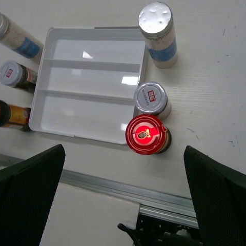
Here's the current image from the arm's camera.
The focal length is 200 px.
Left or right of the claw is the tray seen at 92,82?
Left.
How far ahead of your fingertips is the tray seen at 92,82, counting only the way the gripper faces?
32 centimeters.
